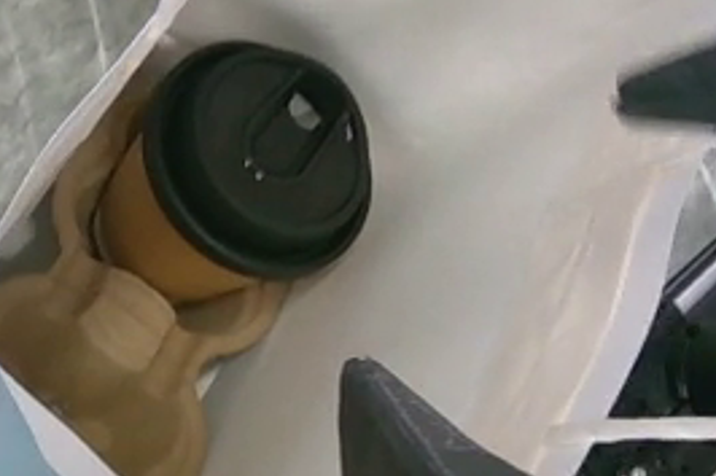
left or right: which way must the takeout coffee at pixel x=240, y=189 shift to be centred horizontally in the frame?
Right

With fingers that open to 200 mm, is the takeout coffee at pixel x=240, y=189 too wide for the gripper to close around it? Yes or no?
No

